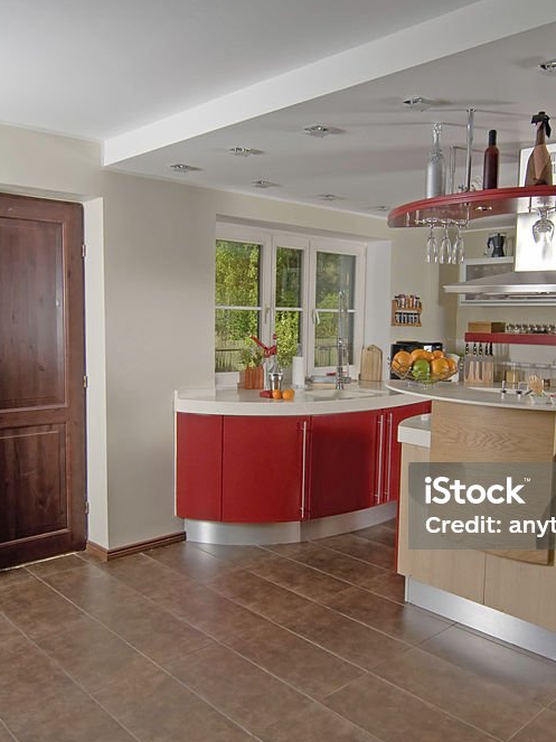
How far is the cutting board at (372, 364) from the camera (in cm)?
537.1
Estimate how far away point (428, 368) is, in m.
3.38
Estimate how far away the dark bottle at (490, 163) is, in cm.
268.0
